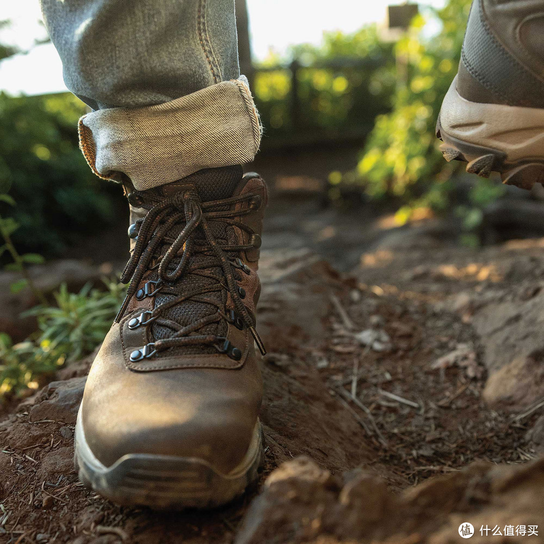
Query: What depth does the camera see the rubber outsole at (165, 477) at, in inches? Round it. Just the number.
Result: 18
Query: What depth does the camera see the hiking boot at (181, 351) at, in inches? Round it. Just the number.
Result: 21
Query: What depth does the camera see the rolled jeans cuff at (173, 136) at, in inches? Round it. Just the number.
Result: 23
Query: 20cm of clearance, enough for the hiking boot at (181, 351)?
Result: Yes
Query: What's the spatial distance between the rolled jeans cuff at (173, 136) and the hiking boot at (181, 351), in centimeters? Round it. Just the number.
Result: 16
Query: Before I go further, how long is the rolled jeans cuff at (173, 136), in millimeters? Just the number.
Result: 132
